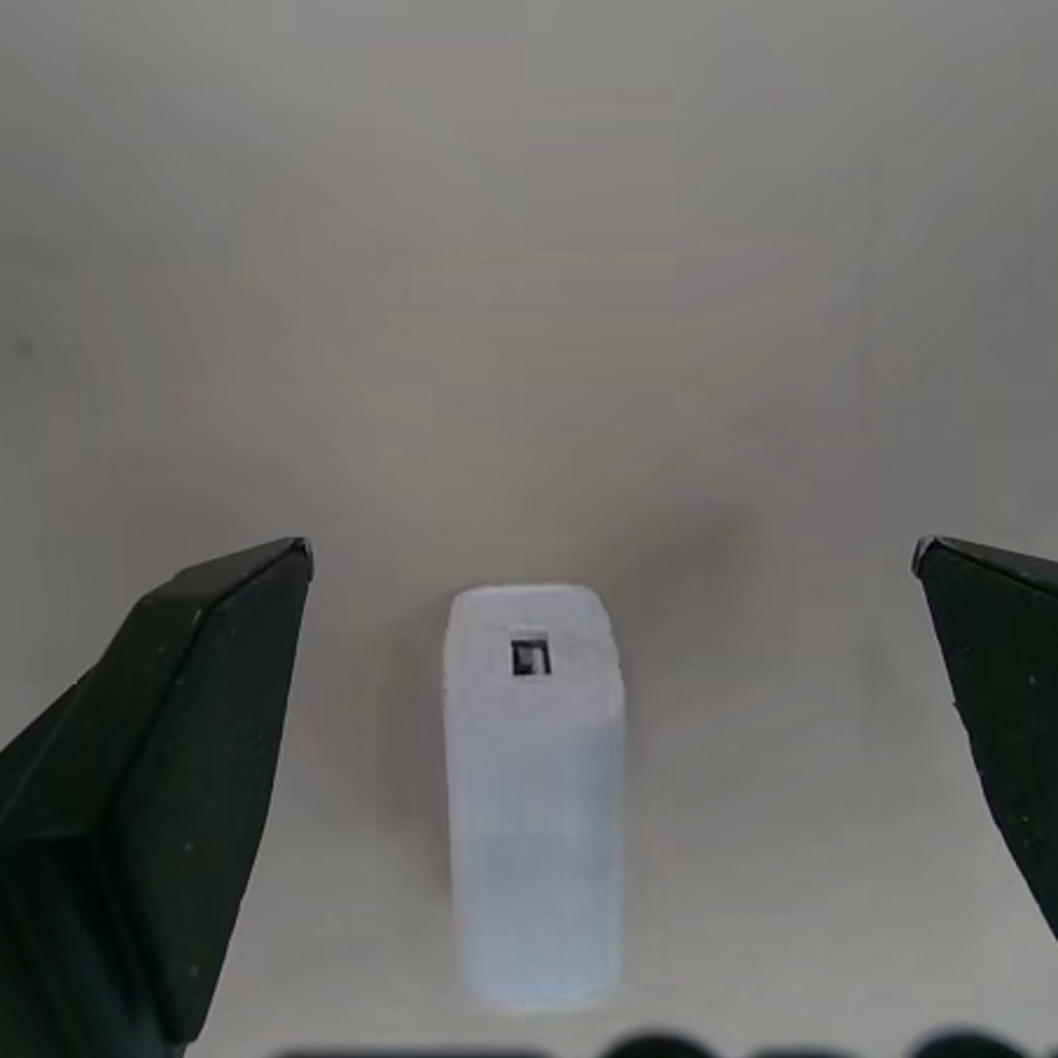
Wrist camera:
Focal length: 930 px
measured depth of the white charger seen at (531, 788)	11 centimeters
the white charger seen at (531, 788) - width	2 centimeters
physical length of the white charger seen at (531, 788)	5 centimeters
